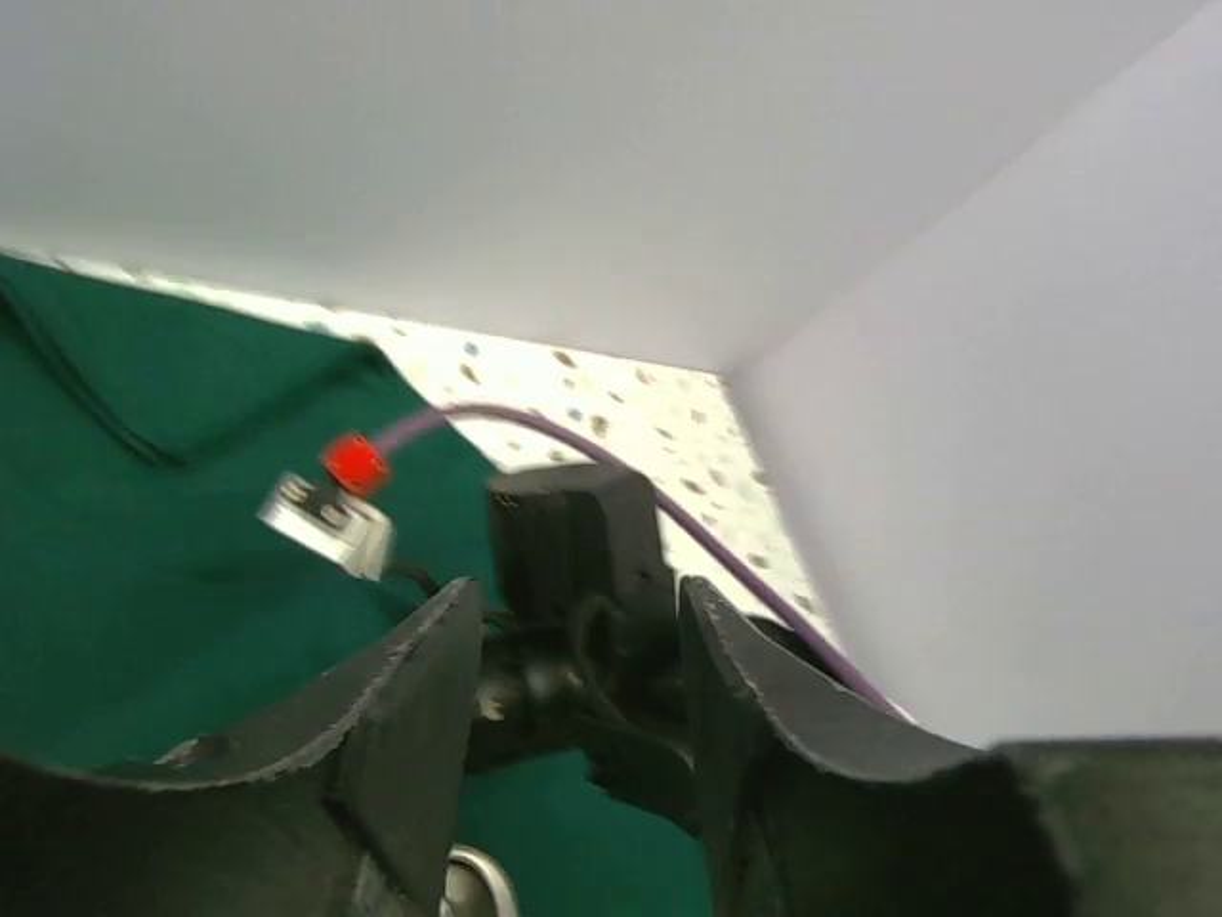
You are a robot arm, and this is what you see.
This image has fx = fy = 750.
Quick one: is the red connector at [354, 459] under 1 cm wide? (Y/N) N.
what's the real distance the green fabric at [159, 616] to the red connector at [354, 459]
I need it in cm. Approx. 13.4 cm.
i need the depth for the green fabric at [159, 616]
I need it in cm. Approx. 33.9 cm.
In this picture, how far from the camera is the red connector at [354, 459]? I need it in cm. Approx. 29.8 cm.
